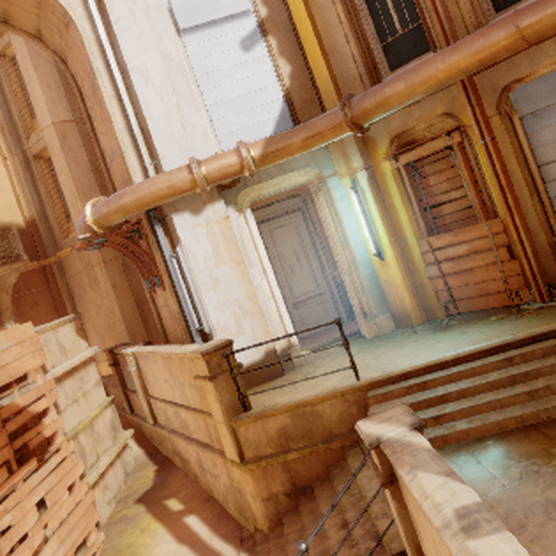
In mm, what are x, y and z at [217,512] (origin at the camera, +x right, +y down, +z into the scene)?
(-1058, 4281, 11229)

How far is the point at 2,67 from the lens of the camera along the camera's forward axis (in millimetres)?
20189

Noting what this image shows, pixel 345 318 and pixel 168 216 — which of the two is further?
pixel 345 318

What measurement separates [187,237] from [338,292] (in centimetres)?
447

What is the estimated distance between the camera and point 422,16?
359 inches

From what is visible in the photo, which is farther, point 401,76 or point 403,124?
point 403,124

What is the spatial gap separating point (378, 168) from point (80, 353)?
8073 mm

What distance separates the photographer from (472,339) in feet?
28.1

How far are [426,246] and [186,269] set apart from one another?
14.7ft

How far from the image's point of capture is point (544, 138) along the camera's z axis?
845 cm

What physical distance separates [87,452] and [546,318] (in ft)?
30.6

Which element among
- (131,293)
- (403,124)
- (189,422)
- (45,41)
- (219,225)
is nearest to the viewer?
(403,124)

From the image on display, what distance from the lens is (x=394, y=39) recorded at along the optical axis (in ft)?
32.7

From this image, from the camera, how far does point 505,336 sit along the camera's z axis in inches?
315

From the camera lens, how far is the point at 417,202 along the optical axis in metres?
10.2

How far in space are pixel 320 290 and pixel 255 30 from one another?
616 centimetres

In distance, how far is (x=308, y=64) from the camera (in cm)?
1081

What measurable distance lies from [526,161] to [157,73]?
689cm

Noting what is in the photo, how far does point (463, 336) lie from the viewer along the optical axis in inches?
352

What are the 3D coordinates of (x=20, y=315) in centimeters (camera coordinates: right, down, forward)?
(-864, 111, 2014)

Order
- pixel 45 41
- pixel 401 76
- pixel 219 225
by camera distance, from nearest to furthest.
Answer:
pixel 401 76 < pixel 219 225 < pixel 45 41

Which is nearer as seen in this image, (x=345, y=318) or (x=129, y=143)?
(x=129, y=143)

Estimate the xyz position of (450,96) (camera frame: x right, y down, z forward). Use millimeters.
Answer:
(2931, -3082, 9036)
